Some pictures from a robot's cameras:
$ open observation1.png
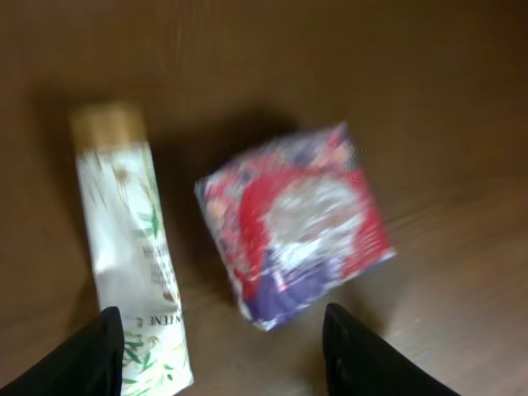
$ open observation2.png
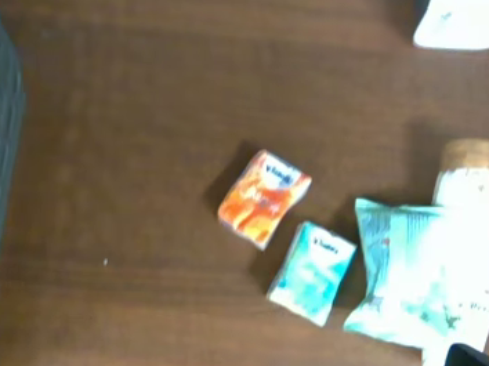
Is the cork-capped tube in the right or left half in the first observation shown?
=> left
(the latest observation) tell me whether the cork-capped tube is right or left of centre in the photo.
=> right
